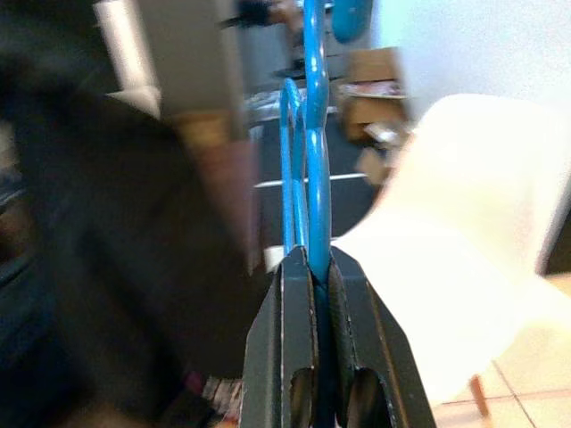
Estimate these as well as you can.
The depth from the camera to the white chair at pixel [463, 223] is 759mm.
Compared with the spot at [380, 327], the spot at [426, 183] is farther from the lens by 747mm.
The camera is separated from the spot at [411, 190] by 850mm.
